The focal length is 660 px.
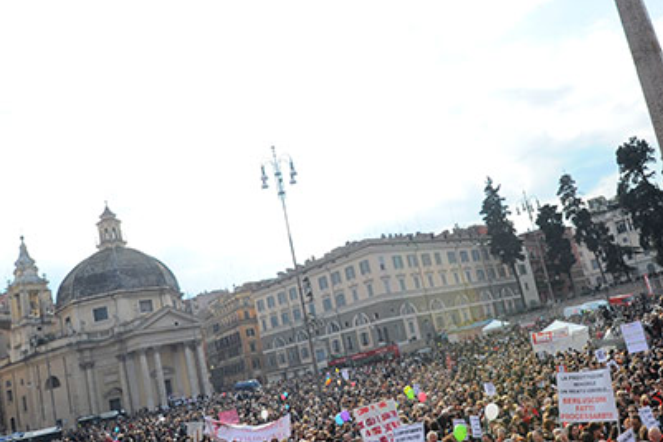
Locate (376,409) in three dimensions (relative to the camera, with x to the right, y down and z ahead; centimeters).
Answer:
(89, 365, 1275)

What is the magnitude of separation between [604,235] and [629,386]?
53.0 metres

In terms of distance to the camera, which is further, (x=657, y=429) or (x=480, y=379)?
(x=480, y=379)

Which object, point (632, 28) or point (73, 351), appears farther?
point (73, 351)

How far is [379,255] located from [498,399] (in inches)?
2162

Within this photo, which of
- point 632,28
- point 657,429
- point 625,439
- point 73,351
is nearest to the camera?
point 625,439

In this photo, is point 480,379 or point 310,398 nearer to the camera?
point 480,379

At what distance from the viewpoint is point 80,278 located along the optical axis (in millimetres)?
76560

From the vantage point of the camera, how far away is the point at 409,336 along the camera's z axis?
232 ft

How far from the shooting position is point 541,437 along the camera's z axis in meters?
10.5

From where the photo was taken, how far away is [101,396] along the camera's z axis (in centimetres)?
7006

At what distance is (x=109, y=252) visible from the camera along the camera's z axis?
78849mm

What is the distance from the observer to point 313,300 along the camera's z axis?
77790 millimetres

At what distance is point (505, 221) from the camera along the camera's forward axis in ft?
238

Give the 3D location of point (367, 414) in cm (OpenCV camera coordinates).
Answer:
(73, 376, 1282)

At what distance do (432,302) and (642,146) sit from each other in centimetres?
3012

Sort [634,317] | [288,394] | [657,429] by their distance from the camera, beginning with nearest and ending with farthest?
[657,429] → [634,317] → [288,394]

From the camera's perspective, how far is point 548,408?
40.2 feet

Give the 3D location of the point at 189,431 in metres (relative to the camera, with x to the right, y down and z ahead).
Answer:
(-5.87, 8.85, 28.73)

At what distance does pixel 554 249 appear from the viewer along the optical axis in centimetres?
6881

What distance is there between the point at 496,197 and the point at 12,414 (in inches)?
2402

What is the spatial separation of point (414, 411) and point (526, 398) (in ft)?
11.3

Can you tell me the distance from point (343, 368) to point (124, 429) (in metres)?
23.1
